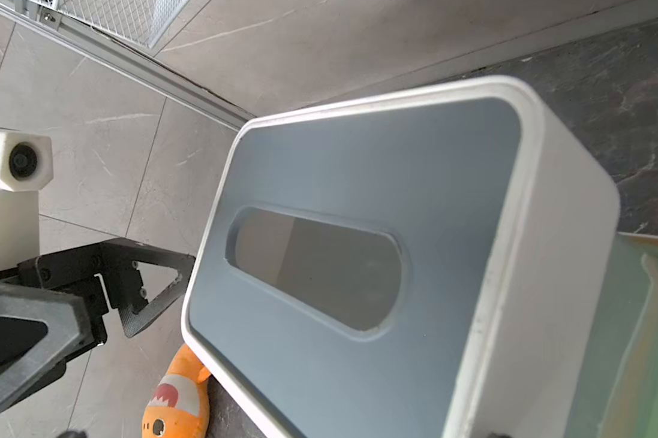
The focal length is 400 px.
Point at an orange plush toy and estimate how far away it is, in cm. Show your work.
Pixel: (174, 429)
Edge pixels: (153, 394), (207, 423)
Span in pixels = sqrt((207 - 153)**2 + (423 - 394)**2) = 61 px
Physical span ~ 9.6 cm
Distance from the camera = focal length * physical span / span in pixels = 400 * 9.6 / 61 = 63.0 cm
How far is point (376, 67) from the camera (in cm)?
53.5
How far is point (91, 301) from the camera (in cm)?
27.2
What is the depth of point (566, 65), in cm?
35.1
